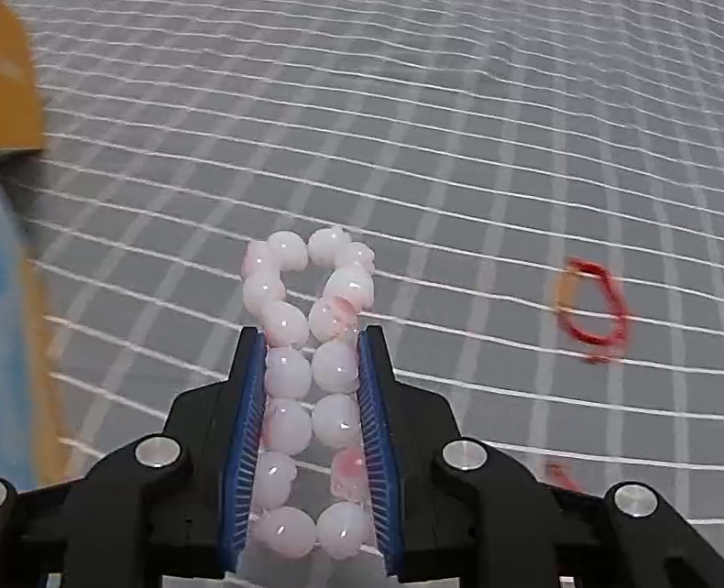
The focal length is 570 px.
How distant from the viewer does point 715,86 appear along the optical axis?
593 mm

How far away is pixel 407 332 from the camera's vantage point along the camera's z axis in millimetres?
357

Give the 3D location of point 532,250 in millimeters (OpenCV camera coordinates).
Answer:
(128, -30, 410)

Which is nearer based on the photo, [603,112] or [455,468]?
[455,468]

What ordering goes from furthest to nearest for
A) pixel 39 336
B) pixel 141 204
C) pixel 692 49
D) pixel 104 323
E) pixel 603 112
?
pixel 692 49
pixel 603 112
pixel 141 204
pixel 104 323
pixel 39 336

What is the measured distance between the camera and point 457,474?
7.5 cm

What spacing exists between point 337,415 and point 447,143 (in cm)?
41.6

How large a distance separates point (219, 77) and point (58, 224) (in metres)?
0.244

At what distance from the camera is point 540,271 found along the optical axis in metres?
0.396

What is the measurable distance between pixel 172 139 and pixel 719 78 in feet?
2.245

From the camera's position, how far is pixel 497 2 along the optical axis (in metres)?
0.678

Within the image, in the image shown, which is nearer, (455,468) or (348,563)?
(455,468)

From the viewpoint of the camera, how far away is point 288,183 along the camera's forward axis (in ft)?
1.439

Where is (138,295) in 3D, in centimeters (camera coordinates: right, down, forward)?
(-14.7, 0.4, 35.5)

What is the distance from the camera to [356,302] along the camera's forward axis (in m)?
0.123

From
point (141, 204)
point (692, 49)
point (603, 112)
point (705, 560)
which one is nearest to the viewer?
point (705, 560)

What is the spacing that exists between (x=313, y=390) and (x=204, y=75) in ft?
1.682

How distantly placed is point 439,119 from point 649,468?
358 millimetres

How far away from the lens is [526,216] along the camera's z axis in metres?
0.433

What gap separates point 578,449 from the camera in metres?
0.306

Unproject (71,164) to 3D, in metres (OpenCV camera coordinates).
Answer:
(-0.256, -0.108, 0.440)

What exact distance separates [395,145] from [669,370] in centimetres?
29.3

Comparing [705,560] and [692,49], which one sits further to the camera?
[692,49]
